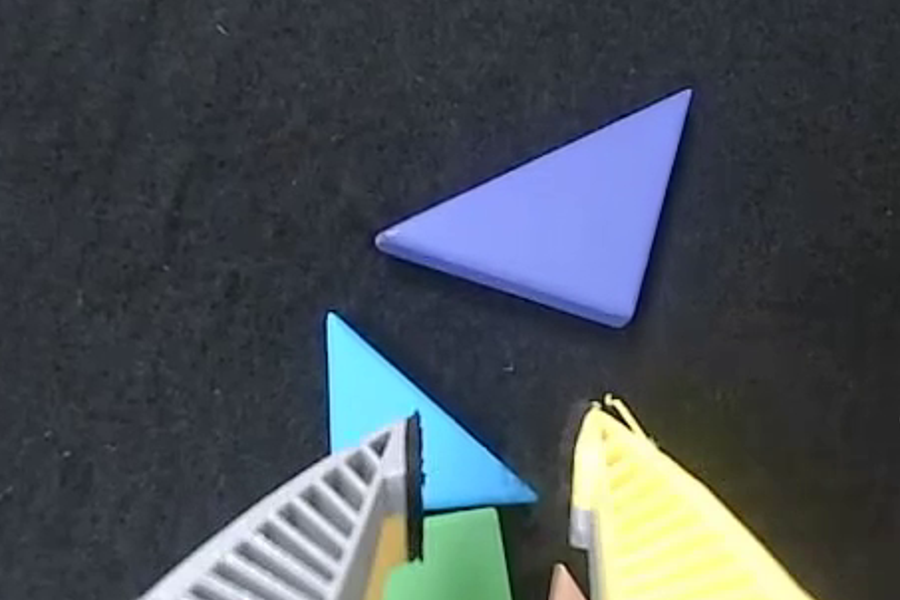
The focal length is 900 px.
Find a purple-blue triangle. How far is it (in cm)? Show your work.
Pixel: (555, 231)
Opposite edges: (531, 163), (606, 323)
Size in the image = √((606 − 531)² + (323 − 163)²) = 177 px
True size ≈ 3.2 cm
Distance from the camera = focal length × true size ÷ size in the image = 900 × 3.2 ÷ 177 = 16.3 cm
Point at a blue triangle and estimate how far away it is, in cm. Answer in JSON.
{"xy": [370, 394], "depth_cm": 15.2}
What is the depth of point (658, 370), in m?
0.165
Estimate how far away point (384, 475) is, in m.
0.114
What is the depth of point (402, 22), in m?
0.178
